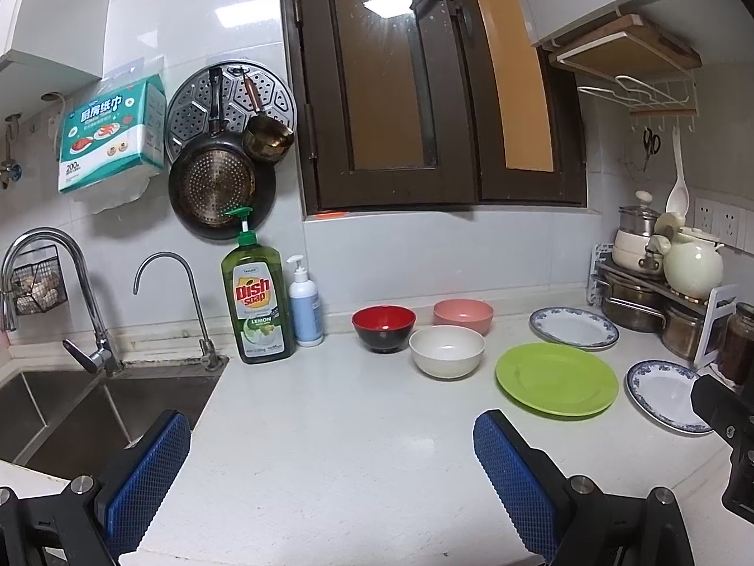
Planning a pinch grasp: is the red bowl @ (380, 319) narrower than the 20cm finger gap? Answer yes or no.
Yes.

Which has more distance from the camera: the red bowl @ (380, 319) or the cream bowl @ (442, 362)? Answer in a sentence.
In terms of distance to the camera, between the cream bowl @ (442, 362) and the red bowl @ (380, 319) the larger belongs to the red bowl.

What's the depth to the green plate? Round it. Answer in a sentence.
Looking through the camera, the green plate is about 47cm away.

